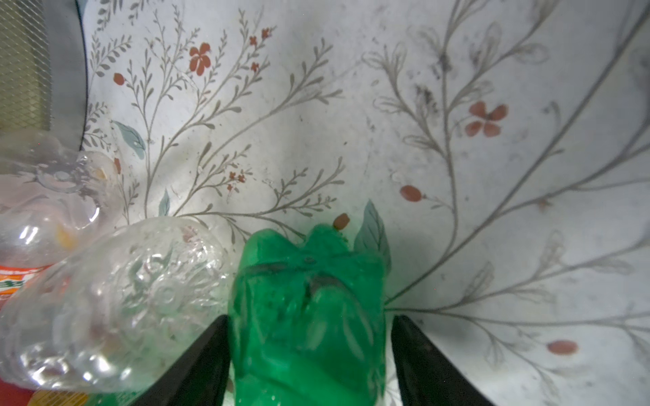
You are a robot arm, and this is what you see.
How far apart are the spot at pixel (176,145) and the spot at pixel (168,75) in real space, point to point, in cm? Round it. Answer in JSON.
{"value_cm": 3}

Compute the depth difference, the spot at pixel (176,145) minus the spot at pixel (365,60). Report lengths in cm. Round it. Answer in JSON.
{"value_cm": 4}

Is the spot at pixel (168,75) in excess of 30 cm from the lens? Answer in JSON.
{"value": false}

